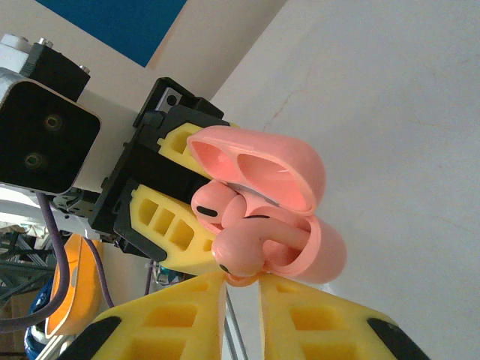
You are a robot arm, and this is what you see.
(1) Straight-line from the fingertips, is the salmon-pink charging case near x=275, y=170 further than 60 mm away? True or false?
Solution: False.
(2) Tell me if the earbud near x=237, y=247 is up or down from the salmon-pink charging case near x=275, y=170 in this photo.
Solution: down
